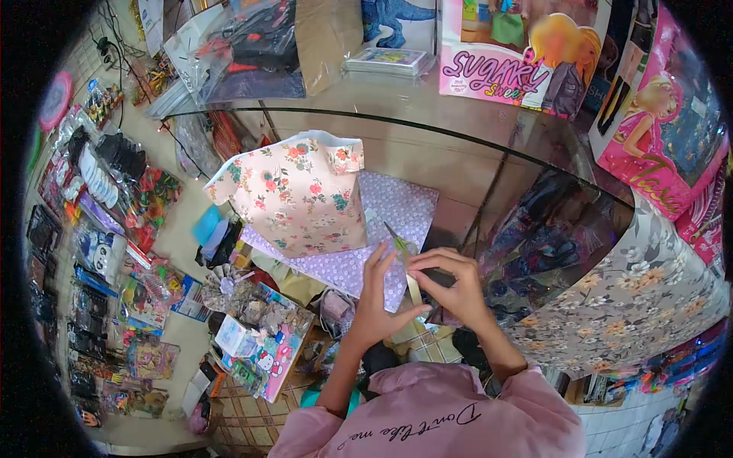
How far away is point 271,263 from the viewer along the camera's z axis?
104.5 cm

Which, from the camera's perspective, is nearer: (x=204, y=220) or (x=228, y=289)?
(x=228, y=289)

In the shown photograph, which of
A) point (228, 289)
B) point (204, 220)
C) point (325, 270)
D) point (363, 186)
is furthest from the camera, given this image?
point (204, 220)

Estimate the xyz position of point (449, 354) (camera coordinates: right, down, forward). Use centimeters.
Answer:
(41.6, 78.8, 125.0)

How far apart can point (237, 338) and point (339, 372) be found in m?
0.725

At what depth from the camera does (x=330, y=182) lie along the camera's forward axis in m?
0.355

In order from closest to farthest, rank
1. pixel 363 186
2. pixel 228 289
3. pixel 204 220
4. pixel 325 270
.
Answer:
1. pixel 325 270
2. pixel 363 186
3. pixel 228 289
4. pixel 204 220

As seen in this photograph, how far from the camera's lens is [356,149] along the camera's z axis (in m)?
0.294

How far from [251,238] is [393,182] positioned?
0.441 meters

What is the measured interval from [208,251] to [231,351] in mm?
602

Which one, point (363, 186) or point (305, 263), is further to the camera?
point (363, 186)

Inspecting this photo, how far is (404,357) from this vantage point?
4.167ft

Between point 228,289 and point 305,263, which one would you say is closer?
point 305,263

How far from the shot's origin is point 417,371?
1.444 feet

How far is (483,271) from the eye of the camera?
25.56 inches

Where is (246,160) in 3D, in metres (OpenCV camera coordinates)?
(-0.218, -0.106, 0.322)

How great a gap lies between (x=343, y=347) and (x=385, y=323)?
0.083 m

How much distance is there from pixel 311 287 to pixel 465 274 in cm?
100.8

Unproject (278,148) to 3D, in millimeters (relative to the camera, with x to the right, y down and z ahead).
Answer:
(-158, -119, 318)

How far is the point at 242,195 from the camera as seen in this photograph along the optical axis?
352mm

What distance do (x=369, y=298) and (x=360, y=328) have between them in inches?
1.96

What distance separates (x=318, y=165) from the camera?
0.338 metres

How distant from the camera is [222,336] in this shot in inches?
29.87
